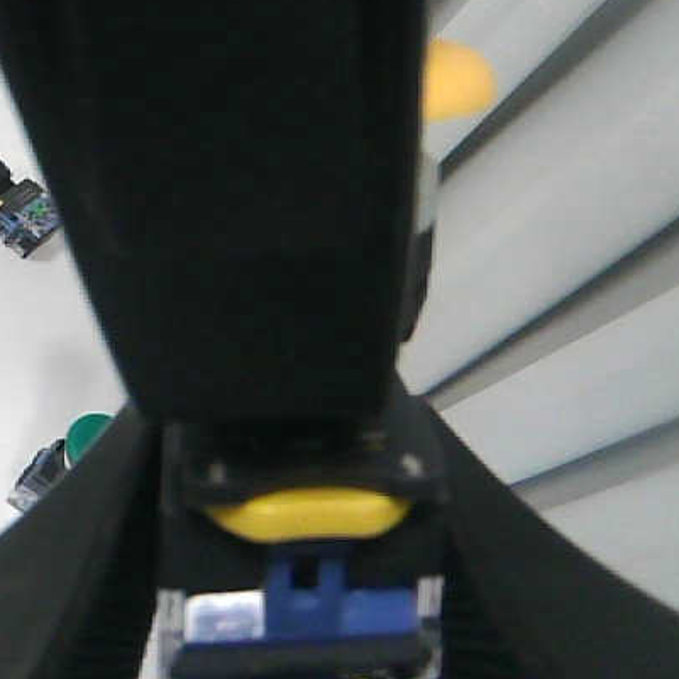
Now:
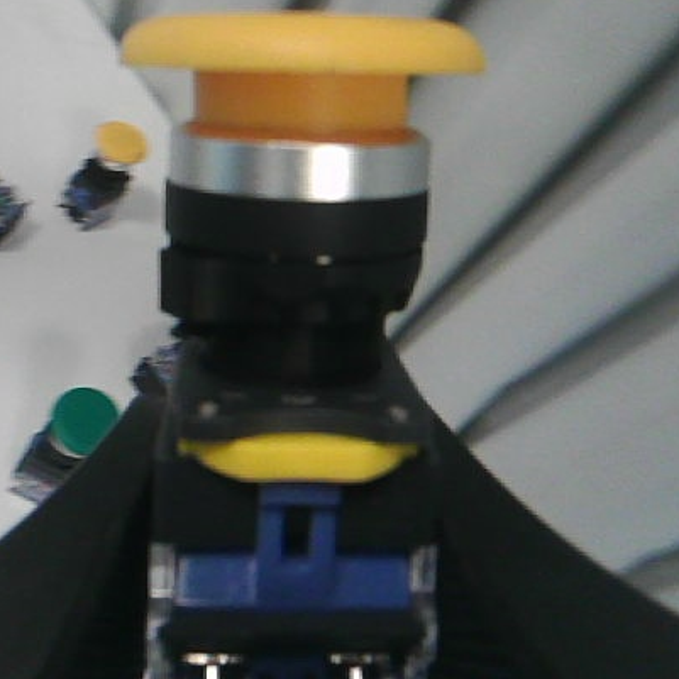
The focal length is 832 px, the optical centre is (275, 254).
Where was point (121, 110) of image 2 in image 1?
hidden
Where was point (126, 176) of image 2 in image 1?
hidden
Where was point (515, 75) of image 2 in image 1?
[566, 177]
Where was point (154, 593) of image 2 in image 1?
on the gripper
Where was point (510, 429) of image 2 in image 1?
hidden
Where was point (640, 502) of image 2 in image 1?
hidden
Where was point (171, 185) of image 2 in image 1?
moved
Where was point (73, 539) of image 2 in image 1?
on the gripper
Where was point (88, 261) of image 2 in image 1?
hidden
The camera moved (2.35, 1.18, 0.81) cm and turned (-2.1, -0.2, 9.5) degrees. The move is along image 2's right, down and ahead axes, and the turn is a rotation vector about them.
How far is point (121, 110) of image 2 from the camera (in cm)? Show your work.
Same point in image 1: hidden, so can't triangulate
Depth by eye: about 70.8 cm
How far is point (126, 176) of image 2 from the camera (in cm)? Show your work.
Same point in image 1: hidden, so can't triangulate
Depth by eye: about 59.5 cm
